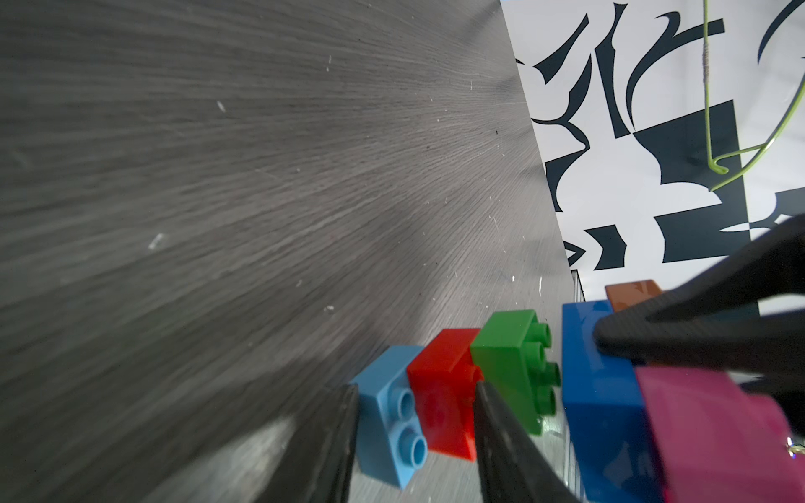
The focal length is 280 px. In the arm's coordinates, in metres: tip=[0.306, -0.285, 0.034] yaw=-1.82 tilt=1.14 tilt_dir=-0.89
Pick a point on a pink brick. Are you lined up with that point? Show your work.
Pink brick: at (714, 427)
Going straight down, the gripper lands at: (406, 403)
Error right in the picture ~ 0.003 m
Error up in the picture ~ 0.002 m
Picture right, in the arm's axes = (cos(yaw), sin(yaw)) = (cos(-1.82), sin(-1.82)) = (-0.247, -0.969)
Picture up, in the arm's axes = (-sin(yaw), cos(yaw)) = (0.969, -0.247)
Move = error right * picture right + error up * picture up = 0.003 * (-0.247, -0.969) + 0.002 * (0.969, -0.247) = (0.001, -0.003) m
New position = tip + move = (0.306, -0.285) + (0.001, -0.003) = (0.307, -0.288) m
Distance to move = sqrt(0.001**2 + (-0.003)**2) = 0.003 m
Lined up (within 0.02 m)? 0.003 < 0.02, so yes
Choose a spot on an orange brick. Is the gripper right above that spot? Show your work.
Orange brick: at (631, 293)
Going straight down, the gripper lands at: (406, 403)
Error right in the picture ~ 0.056 m
Error up in the picture ~ 0.035 m
Picture right, in the arm's axes = (cos(yaw), sin(yaw)) = (cos(-1.82), sin(-1.82)) = (-0.247, -0.969)
Picture up, in the arm's axes = (-sin(yaw), cos(yaw)) = (0.969, -0.247)
Move = error right * picture right + error up * picture up = 0.056 * (-0.247, -0.969) + 0.035 * (0.969, -0.247) = (0.020, -0.063) m
New position = tip + move = (0.306, -0.285) + (0.020, -0.063) = (0.326, -0.348) m
Distance to move = sqrt(0.020**2 + (-0.063)**2) = 0.066 m
Lined up (within 0.02 m)? 0.066 >= 0.02, so no
